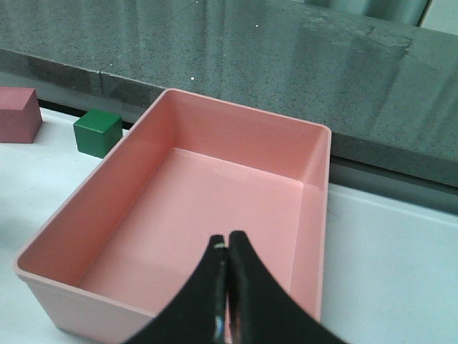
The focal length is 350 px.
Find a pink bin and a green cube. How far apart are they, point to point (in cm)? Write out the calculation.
Pink bin: at (205, 166), depth ~ 53.4 cm
Green cube: at (97, 129), depth ~ 50.2 cm
Difference in the image plane ~ 16.0 cm
Depth difference = 53.4 - 50.2 = 3.2 cm
Total distance = sqrt(difference in the image plane**2 + depth difference**2) = sqrt(16.0**2 + 3.2**2) = 16.3 cm
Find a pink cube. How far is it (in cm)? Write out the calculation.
Position in the image: (21, 120)
Edges: (21, 87), (21, 142)
Apparent size = 142 - 87 = 55 px
Physical size ~ 8.2 cm
Depth = focal length * physical size / apparent size = 350 * 8.2 / 55 = 52.2 cm
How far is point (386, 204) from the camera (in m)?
0.531
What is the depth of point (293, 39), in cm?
76.0
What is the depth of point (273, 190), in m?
0.512
